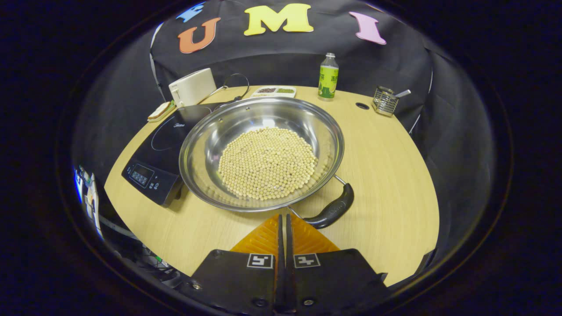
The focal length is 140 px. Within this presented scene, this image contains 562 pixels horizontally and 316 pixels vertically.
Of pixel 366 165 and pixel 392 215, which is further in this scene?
pixel 366 165

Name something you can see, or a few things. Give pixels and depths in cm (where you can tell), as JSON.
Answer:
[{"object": "plate", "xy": [154, 119]}, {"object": "black induction cooktop", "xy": [164, 151], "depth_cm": 23.8}]

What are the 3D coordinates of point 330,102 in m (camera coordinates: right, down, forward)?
(0.173, -0.242, 0.444)

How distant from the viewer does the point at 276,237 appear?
0.101 meters

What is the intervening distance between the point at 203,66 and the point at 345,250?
3.264 ft

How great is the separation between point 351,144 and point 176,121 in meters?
0.487

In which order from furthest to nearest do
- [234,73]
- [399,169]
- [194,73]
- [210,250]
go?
[234,73]
[194,73]
[399,169]
[210,250]

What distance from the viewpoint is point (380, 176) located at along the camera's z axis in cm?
22.9

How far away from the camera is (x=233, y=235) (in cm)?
18.0

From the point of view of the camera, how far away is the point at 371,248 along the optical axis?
14.2 centimetres

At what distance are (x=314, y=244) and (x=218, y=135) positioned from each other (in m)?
0.272

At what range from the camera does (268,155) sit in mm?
250

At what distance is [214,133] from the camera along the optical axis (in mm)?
261

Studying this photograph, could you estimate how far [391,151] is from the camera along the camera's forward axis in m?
0.272

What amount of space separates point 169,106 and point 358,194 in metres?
0.831

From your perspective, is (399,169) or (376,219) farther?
(399,169)

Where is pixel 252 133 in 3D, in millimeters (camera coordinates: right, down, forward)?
(-63, -67, 287)

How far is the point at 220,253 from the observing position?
0.064m
